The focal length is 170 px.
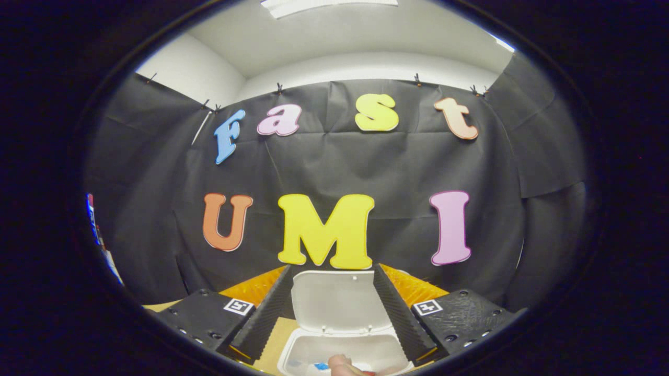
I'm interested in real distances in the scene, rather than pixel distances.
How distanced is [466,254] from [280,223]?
28.24 inches

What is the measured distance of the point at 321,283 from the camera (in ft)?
0.67

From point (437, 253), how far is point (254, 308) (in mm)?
589

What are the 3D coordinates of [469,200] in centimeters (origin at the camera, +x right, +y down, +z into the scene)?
(49.1, 3.2, 47.4)

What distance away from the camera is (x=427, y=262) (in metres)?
0.47

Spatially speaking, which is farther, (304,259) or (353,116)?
(353,116)

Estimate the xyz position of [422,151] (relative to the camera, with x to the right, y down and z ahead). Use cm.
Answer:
(33.3, -18.3, 57.0)

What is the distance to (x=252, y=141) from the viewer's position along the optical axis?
0.70 meters

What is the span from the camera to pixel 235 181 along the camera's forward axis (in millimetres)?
659

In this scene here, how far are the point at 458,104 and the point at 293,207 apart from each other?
952 millimetres

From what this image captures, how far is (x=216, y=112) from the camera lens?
2.672 feet

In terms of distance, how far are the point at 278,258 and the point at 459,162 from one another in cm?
82.0

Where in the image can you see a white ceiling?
(334, 36)

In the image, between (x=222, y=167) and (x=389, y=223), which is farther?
(x=222, y=167)

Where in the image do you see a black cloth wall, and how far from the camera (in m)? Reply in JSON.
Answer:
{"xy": [365, 167], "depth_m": 0.598}

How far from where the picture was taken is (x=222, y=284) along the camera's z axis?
1.779 ft

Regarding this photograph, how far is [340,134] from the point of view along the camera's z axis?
0.65 m

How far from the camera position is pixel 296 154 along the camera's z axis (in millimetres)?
645

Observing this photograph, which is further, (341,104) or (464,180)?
(341,104)
